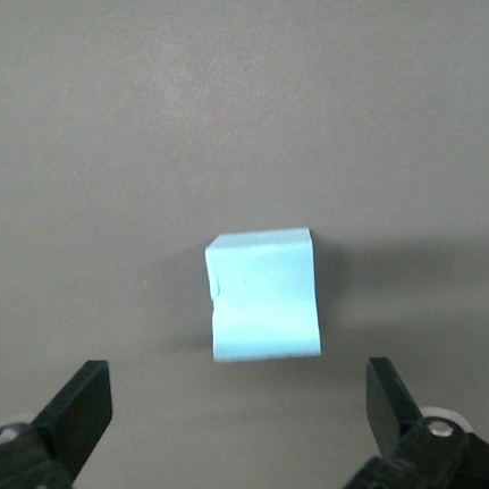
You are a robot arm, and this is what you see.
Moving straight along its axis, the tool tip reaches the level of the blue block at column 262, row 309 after 6.2 centimeters.
